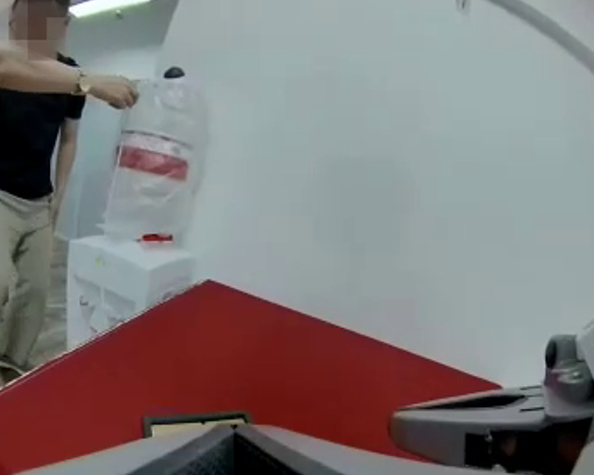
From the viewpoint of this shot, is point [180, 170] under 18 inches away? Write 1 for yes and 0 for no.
0
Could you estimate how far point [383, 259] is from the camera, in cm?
82.9
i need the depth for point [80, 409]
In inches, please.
7.9
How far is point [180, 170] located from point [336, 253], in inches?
20.5
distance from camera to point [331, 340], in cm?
71.0
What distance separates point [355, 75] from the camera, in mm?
835
